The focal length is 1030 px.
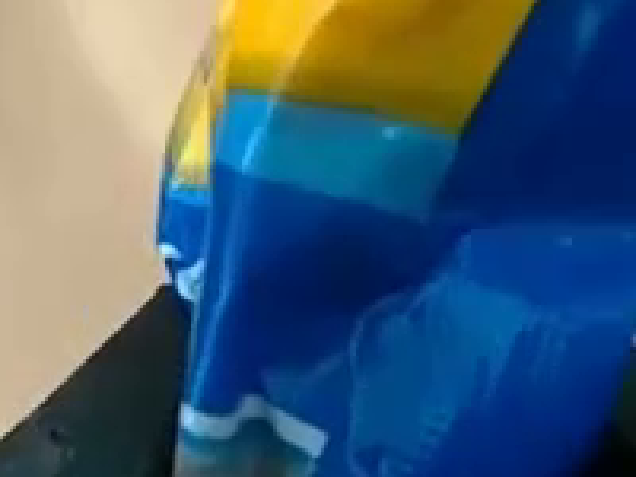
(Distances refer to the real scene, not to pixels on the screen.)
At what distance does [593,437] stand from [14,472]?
39 millimetres

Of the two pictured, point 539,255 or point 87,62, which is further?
point 87,62

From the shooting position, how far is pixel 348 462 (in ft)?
0.231

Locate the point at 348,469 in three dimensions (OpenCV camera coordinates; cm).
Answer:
(0.2, 1.5, 7.1)

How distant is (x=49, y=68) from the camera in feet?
1.070

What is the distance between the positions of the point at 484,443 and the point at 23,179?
0.901ft

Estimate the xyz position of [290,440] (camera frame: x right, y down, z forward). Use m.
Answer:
(-0.002, 0.013, 0.071)

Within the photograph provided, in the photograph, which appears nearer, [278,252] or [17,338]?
[278,252]

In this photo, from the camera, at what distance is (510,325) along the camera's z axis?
0.222 ft

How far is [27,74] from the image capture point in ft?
1.083

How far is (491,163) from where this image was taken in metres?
0.065

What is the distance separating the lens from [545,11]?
2.43 inches

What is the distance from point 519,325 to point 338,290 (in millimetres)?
12

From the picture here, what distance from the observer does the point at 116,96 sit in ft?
1.020

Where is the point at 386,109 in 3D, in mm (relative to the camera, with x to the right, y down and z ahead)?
(4, -8, 64)

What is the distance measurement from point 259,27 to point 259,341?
2.1 centimetres

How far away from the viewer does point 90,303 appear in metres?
0.300

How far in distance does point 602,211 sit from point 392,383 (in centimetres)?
1.7

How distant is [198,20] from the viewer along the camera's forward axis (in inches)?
11.90
